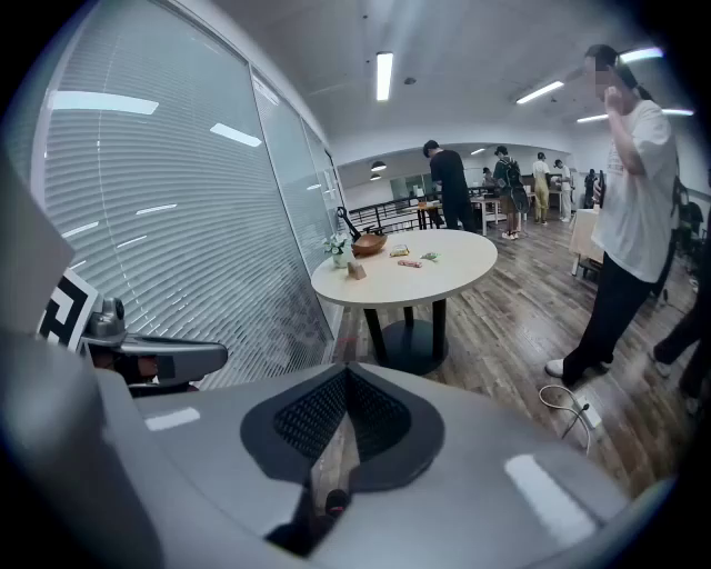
### is the surface at (236, 152) nearer to camera compared to the surface at (479, 327)
Yes or no?
yes

### Could you estimate how far the surface at (281, 319) is from the camera in inches?
31.9 inches

### Order the surface at (227, 297) and the surface at (290, 193) by distance to the camera: which is closest?
the surface at (227, 297)

### how far away is the surface at (406, 139) from the camera in this shot
(Unit: inches)
119.7 inches

### how far apart the surface at (227, 297) and the surface at (236, 152)
(Unit: inches)
27.3 inches

